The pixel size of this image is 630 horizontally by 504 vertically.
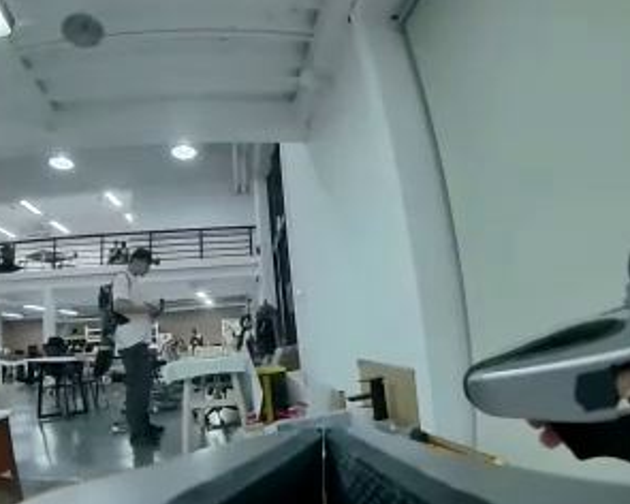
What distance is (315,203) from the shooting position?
2.397 meters

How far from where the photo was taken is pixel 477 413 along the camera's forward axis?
992mm

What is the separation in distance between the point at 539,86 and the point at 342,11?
1172 millimetres

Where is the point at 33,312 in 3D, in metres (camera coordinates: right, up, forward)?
(-4.763, -0.987, 4.364)

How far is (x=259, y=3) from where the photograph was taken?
1526 mm

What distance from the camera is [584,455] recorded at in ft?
0.467

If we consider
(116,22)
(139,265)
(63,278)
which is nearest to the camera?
(116,22)

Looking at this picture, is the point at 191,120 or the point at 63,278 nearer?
the point at 191,120

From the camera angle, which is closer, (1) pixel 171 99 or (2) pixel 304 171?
(1) pixel 171 99

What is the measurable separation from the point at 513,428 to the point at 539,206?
684mm

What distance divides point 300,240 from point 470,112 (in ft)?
6.846

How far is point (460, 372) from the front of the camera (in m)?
1.032

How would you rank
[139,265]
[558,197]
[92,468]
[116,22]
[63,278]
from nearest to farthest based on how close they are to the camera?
[558,197]
[116,22]
[92,468]
[139,265]
[63,278]

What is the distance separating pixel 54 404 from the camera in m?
3.442

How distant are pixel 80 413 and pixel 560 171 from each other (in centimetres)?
507.7

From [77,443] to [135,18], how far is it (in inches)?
134.45

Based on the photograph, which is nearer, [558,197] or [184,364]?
[558,197]

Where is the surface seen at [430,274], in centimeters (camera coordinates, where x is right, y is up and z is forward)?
(40.9, -7.8, 110.2)

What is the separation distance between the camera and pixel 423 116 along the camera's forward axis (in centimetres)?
126.4

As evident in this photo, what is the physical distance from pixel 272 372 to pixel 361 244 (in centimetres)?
204.0

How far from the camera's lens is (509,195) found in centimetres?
89.6

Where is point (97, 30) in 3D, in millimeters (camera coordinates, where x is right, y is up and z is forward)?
(-976, 1007, 1133)

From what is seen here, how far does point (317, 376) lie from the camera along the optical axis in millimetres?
2574
